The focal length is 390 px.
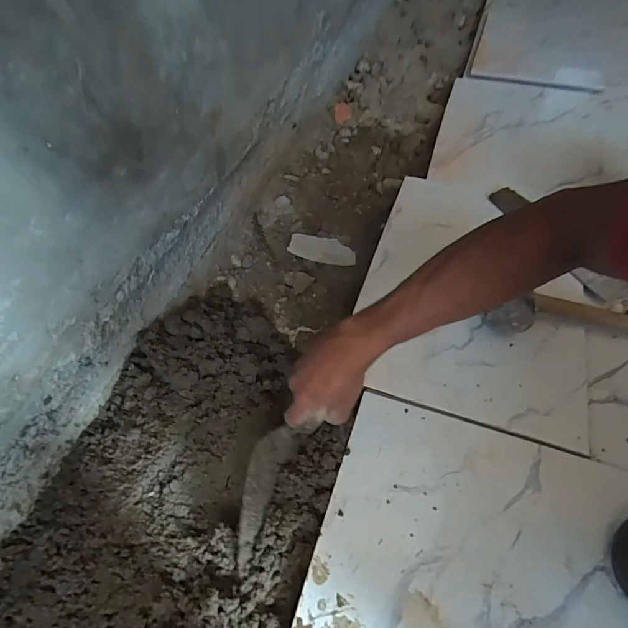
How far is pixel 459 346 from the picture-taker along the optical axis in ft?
1.926

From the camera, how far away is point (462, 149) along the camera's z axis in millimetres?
899

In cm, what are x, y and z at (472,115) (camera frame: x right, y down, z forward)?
(39.2, -49.3, 97.2)

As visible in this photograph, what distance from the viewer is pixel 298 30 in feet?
2.496

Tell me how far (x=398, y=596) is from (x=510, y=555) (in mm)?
133

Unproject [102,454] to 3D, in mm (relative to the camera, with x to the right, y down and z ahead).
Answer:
(-279, 186, 517)

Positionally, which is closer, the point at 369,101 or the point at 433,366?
the point at 433,366

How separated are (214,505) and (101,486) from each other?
0.144 meters

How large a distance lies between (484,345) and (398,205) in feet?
1.104

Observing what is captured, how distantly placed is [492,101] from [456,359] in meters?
0.820

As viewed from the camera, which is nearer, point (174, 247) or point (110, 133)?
point (110, 133)

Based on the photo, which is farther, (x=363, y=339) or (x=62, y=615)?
(x=62, y=615)

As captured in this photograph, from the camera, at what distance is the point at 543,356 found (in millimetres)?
574

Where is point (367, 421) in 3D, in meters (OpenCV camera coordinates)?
(0.071, 0.143, 0.521)

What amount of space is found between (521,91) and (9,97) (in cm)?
120.4

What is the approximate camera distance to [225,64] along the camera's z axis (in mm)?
570

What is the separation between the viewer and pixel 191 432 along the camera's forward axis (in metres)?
0.534

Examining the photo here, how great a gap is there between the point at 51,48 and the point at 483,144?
2.784 feet

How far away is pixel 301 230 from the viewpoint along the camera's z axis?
80.2 cm

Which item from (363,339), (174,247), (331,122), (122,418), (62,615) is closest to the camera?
(363,339)

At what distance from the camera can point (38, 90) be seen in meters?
0.331

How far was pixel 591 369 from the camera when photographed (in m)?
0.566

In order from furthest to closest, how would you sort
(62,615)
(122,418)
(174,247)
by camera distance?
(174,247) > (122,418) > (62,615)
